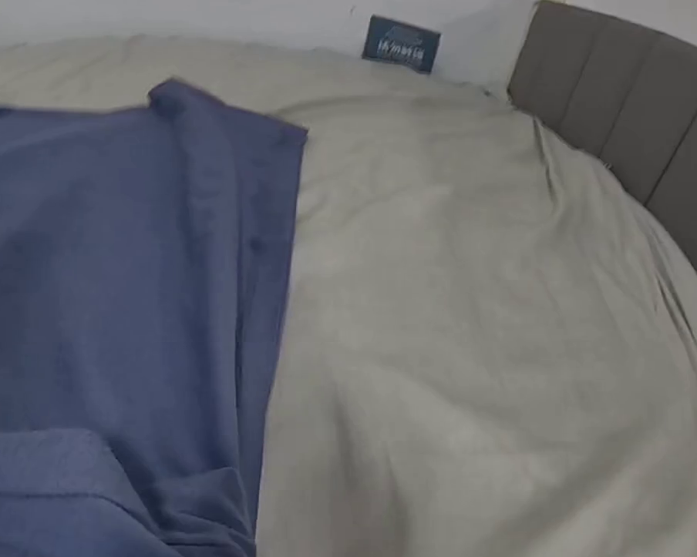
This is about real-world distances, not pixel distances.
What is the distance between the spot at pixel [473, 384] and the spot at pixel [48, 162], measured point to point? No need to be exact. 36 cm
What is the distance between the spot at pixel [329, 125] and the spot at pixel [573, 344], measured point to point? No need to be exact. 33 cm
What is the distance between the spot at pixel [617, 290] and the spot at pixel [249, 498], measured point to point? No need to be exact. 38 cm
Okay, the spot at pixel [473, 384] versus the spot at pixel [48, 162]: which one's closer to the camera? The spot at pixel [473, 384]
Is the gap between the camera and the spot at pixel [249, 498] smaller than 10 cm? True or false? False
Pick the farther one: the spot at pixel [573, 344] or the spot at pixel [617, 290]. The spot at pixel [617, 290]
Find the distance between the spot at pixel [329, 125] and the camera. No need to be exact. 47 cm
